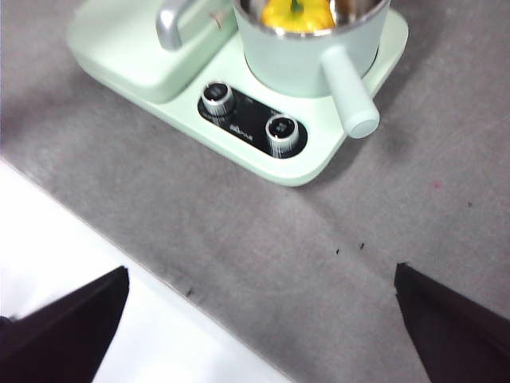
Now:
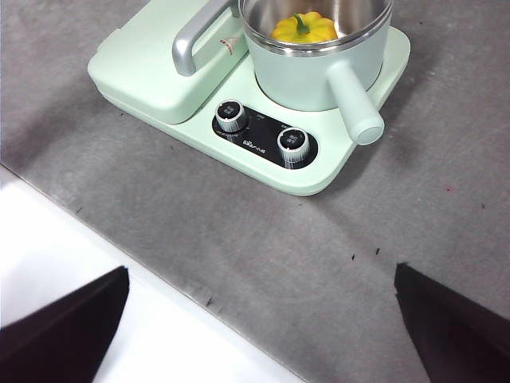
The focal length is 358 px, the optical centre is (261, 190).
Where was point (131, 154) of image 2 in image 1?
[111, 132]
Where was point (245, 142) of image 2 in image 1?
[231, 127]
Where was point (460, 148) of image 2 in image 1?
[451, 142]
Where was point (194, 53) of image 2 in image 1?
[179, 27]
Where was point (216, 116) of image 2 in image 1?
[202, 98]
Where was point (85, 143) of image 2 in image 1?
[62, 118]
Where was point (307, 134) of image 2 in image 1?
[297, 122]
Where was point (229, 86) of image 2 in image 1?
[217, 65]
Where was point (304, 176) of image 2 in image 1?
[292, 167]
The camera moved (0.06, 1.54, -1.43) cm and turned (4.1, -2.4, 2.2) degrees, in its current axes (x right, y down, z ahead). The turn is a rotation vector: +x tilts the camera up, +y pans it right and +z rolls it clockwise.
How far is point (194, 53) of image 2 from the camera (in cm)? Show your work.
Match in image 1: (179, 27)
Lens distortion: small
Without the rotation = (179, 27) rotated by (-4.1, 2.4, -2.2) degrees = (191, 61)
Parallax in y = 61 − 53 = 8 px, too small to triangulate
Depth ≈ 41.1 cm
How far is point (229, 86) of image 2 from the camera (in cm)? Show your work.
Match in image 1: (217, 65)
Lens distortion: small
Without the rotation = (217, 65) rotated by (-4.1, 2.4, -2.2) degrees = (229, 95)
Parallax in y = 95 − 86 = 9 px, too small to triangulate
Depth ≈ 45.0 cm
